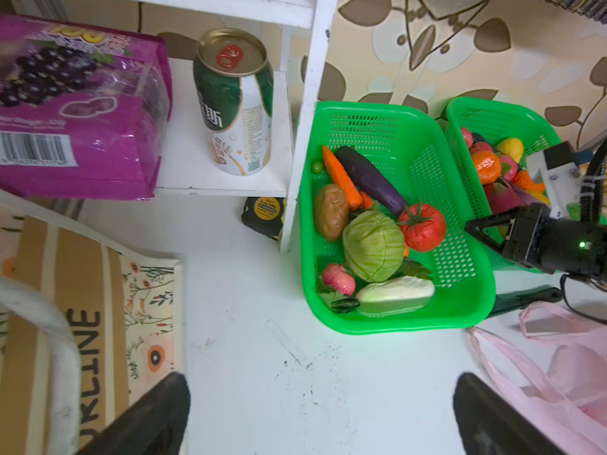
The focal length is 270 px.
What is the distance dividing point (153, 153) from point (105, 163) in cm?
4.3

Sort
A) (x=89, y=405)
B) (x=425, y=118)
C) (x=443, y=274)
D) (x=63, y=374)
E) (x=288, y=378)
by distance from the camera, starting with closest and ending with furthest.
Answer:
1. (x=63, y=374)
2. (x=89, y=405)
3. (x=288, y=378)
4. (x=443, y=274)
5. (x=425, y=118)

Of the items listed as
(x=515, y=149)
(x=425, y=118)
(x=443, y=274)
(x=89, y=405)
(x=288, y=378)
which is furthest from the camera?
(x=515, y=149)

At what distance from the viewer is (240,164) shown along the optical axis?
0.29m

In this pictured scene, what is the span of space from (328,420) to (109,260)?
319 millimetres

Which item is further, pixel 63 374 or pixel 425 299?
pixel 425 299

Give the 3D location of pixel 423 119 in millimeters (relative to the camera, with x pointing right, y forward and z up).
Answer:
(227, 503, 191)

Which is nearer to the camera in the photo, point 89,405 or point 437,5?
point 89,405

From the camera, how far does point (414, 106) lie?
1.958ft

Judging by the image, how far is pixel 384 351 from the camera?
1.326 feet

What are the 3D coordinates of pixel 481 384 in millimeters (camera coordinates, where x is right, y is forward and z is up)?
(55, 79, -45)

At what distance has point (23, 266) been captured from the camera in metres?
0.22

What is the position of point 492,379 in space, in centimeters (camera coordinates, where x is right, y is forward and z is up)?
(29.5, 39.9, -22.2)

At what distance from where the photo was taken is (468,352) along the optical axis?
422 mm

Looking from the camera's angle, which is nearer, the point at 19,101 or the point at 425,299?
the point at 19,101

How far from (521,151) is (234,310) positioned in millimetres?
696

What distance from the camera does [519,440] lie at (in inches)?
2.37

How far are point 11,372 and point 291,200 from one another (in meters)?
0.25

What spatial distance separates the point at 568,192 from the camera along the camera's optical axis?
32.0 centimetres

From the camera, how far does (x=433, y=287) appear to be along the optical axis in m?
0.40

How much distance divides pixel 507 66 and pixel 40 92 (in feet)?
2.34

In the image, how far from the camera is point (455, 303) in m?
0.38

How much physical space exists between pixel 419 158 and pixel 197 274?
17.67 inches
